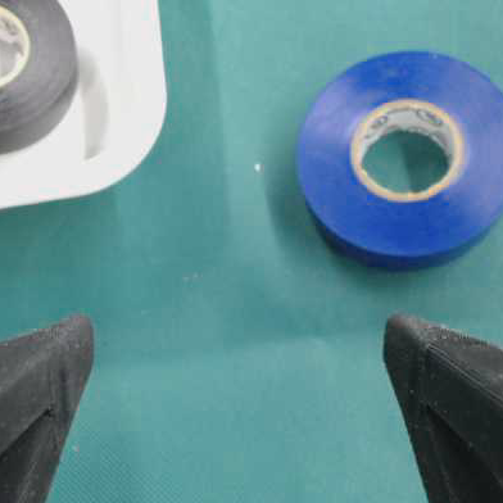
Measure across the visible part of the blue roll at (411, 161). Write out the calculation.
Real size ≈ 7.6 cm
Edges: (363, 63), (458, 255)
Size in pixels = √((458 - 363)² + (255 - 63)²) = 214 px
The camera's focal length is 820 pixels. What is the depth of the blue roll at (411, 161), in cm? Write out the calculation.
Distance = focal length × real size / size in pixels = 820 × 7.6 / 214 = 29.1 cm
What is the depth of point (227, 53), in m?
0.315
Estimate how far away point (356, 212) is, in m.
0.273
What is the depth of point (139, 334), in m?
0.293
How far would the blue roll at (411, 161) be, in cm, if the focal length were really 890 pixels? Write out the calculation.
Distance = focal length × real size / size in pixels = 890 × 7.6 / 214 = 31.6 cm
